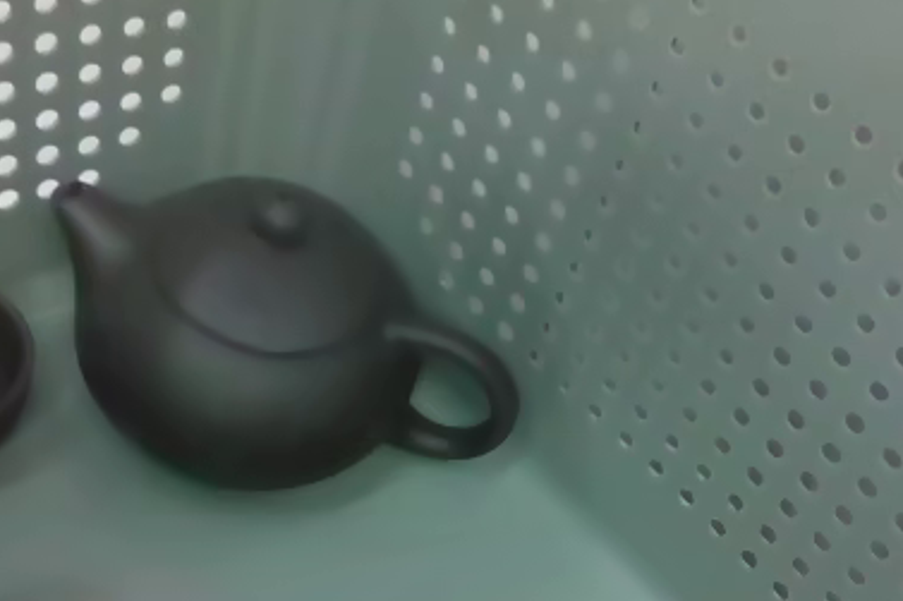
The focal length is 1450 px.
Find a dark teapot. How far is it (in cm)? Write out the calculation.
Position in the image: (252, 343)
Opposite edges: (76, 338), (443, 327)
Apparent size = √((443 − 76)² + (338 − 327)²) = 367 px
Actual size ≈ 8.5 cm
Depth = focal length × actual size / apparent size = 1450 × 8.5 / 367 = 33.6 cm
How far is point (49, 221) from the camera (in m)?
0.350
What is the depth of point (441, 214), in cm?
35.2
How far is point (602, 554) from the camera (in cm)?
36.9
